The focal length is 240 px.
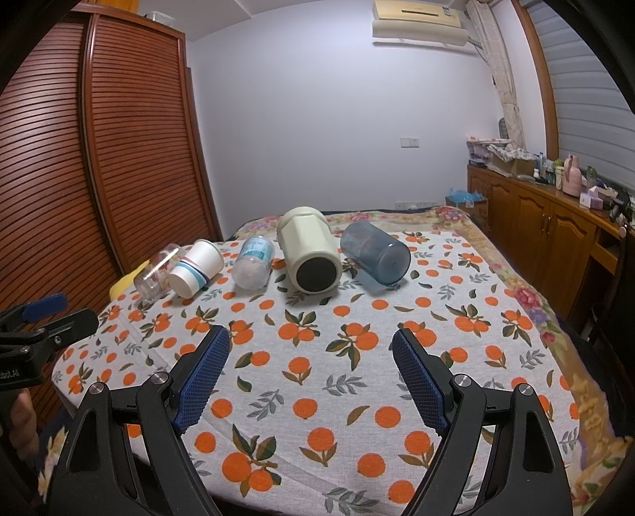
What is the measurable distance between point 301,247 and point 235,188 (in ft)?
7.379

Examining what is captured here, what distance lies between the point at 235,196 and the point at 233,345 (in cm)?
232.3

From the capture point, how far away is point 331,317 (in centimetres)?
28.4

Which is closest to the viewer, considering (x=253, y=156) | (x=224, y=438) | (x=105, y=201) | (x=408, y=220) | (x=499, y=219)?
(x=224, y=438)

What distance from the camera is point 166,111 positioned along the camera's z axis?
2.989 feet

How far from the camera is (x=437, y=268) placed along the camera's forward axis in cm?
34.8

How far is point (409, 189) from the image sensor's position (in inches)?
81.75

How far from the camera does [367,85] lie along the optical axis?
1668mm

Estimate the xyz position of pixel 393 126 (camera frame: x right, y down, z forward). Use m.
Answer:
(0.724, -1.201, 1.819)

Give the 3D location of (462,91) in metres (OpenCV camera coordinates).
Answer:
(1.392, -1.585, 1.495)

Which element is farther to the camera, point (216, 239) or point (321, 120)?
point (321, 120)

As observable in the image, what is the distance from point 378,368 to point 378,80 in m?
2.265

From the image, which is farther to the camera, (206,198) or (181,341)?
(206,198)

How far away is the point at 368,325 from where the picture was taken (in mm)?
265

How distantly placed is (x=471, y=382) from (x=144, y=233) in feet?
3.650

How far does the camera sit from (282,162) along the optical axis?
83.40 inches

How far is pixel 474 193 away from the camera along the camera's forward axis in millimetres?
1639
